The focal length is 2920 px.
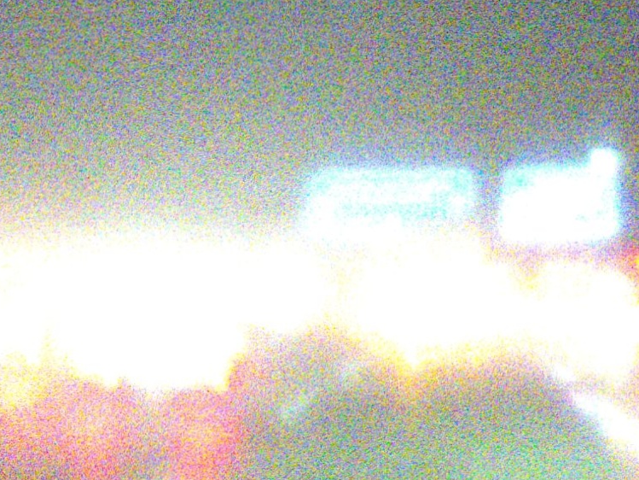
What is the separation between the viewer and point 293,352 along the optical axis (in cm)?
3276

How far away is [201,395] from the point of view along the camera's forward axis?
32.6 metres

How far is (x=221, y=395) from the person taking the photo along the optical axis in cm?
3268

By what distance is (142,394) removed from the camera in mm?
32560

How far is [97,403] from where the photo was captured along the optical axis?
32.8 m

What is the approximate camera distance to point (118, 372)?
107ft
